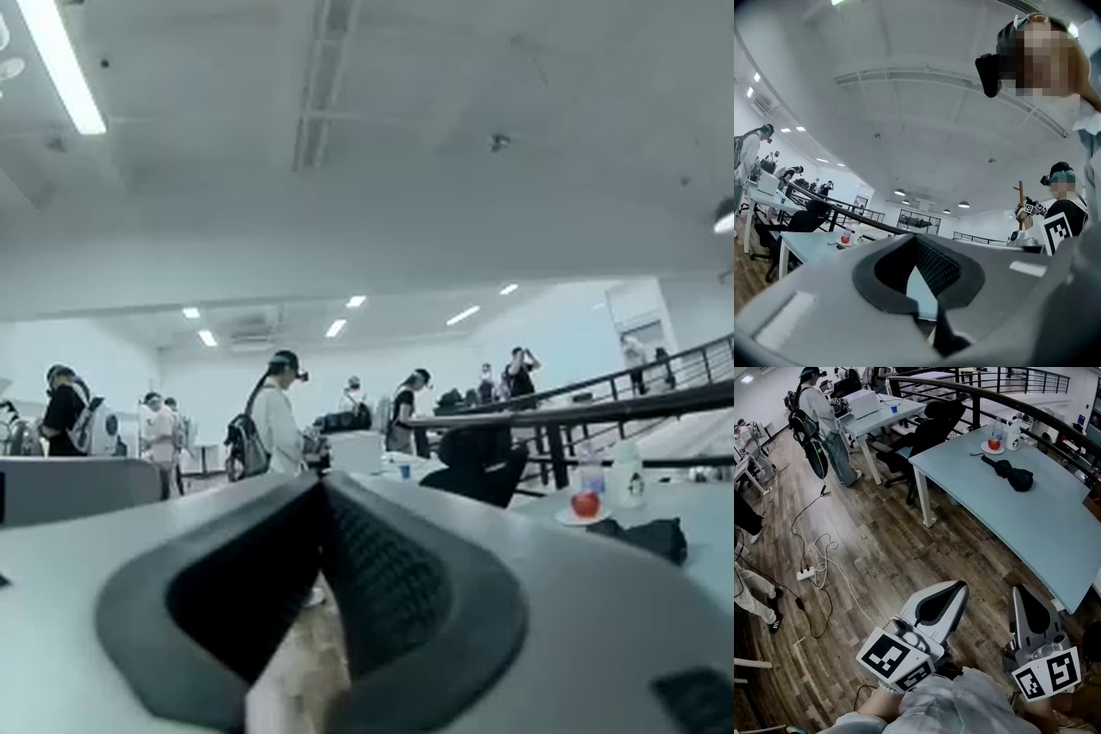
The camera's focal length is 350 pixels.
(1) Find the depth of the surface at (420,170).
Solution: Roughly 3.30 meters
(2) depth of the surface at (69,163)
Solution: Roughly 2.12 meters
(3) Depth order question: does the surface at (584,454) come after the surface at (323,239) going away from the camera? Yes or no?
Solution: No
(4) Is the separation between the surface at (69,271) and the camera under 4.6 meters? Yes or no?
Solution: Yes
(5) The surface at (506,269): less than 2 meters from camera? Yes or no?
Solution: No
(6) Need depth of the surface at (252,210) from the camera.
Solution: Roughly 2.86 meters
